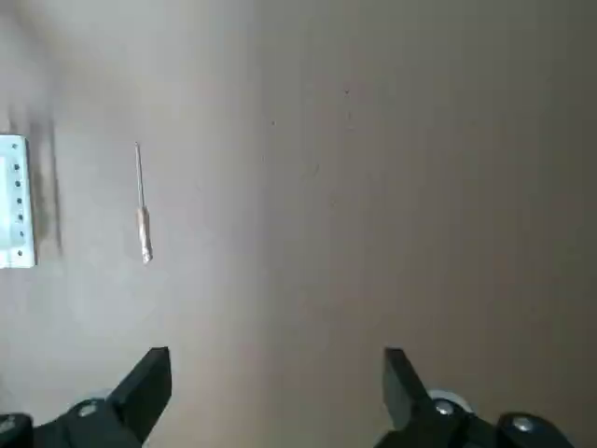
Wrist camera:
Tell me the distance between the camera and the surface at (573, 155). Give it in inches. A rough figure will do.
21
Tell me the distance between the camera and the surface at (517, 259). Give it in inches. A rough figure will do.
22
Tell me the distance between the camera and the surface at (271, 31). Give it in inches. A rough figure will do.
21
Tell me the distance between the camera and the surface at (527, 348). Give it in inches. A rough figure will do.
23
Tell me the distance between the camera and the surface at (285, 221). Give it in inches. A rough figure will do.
23
